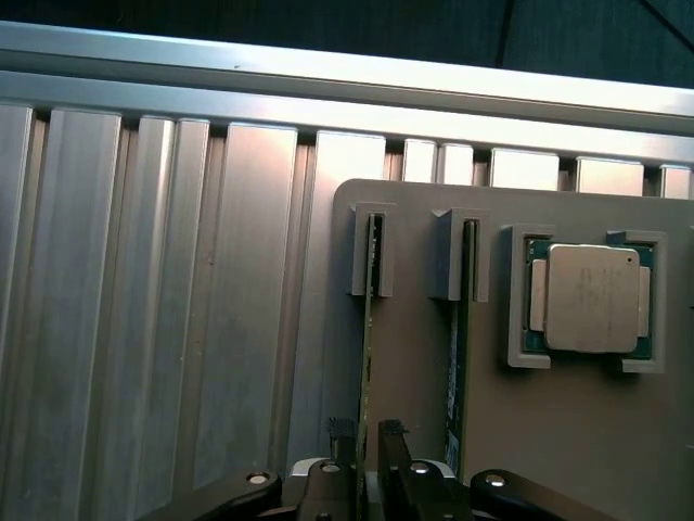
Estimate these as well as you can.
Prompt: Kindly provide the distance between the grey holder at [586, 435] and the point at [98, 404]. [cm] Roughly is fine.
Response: 21 centimeters.

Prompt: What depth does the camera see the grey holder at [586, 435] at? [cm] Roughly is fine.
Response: 18 centimeters.

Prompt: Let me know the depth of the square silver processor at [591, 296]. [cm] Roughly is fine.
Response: 17 centimeters.

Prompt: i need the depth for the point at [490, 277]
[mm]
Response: 183 millimeters.

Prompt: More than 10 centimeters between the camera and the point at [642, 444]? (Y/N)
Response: Y.

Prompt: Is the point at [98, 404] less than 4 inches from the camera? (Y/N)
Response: N.

